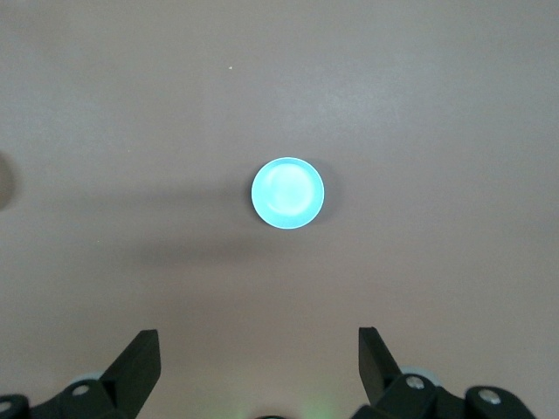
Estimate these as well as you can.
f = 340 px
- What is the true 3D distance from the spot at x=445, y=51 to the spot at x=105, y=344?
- Around 32.5 inches.
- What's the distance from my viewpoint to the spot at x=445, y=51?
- Around 21.6 inches.
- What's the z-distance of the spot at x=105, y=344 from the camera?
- Around 26.4 inches.
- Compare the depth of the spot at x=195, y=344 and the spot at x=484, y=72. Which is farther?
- The spot at x=195, y=344.
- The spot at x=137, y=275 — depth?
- Around 25.2 inches.
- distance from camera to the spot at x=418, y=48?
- Around 21.6 inches.
